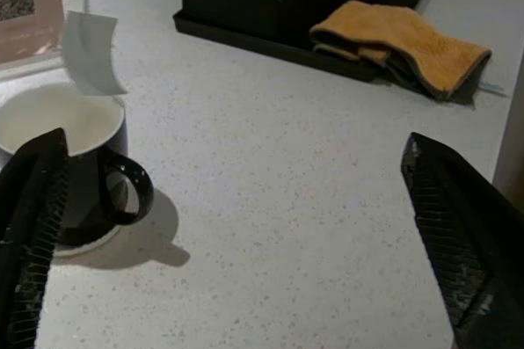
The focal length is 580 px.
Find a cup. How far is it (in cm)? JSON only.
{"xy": [46, 108], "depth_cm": 41.5}
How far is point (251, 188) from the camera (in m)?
0.469
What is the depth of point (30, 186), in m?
0.110
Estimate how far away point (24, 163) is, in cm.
11.6
